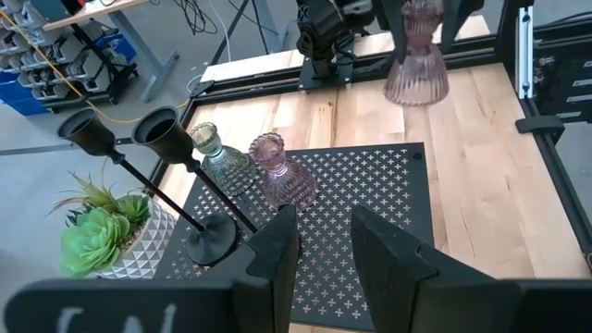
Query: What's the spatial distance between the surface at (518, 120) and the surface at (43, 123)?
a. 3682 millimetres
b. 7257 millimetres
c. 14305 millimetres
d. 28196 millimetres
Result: a.
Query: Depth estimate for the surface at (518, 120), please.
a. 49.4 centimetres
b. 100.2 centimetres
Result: a.
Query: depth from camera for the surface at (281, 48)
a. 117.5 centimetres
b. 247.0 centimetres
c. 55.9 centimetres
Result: b.
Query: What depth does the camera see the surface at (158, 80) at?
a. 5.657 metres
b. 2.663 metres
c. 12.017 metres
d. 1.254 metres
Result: b.
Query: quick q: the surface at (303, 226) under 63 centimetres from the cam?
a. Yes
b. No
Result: a.
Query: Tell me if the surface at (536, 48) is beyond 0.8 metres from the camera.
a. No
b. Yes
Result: a.
